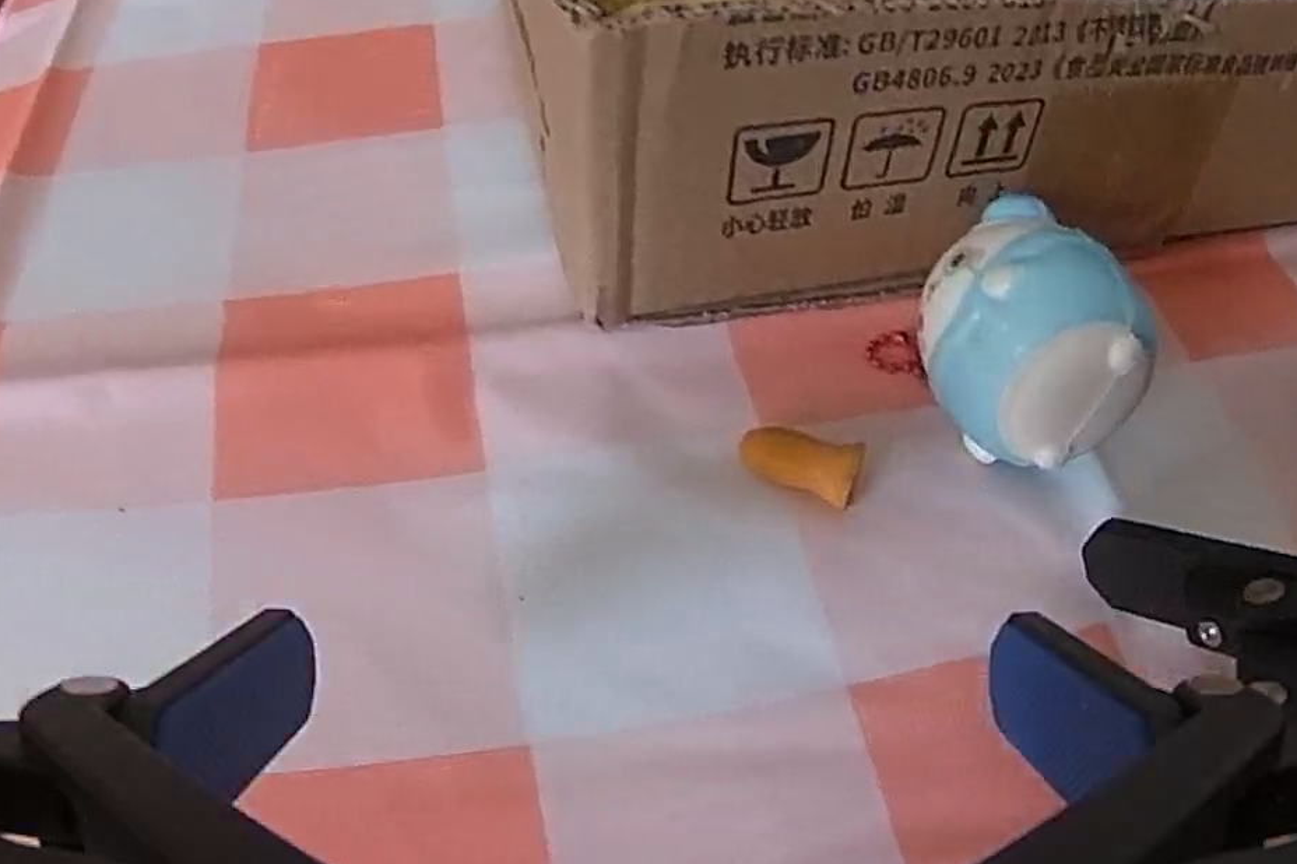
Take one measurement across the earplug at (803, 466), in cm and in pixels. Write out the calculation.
True size ~ 2.3 cm
Edge pixels: (738, 452), (859, 479)
Apparent size = sqrt((859 - 738)**2 + (479 - 452)**2) = 124 px
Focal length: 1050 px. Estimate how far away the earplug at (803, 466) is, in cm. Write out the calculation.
Depth = focal length * true size / apparent size = 1050 * 2.3 / 124 = 19.5 cm
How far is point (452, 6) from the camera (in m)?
0.307
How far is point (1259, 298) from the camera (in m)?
0.242
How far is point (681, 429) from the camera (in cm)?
20.5
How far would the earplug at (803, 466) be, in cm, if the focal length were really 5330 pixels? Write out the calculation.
Depth = focal length * true size / apparent size = 5330 * 2.3 / 124 = 98.9 cm
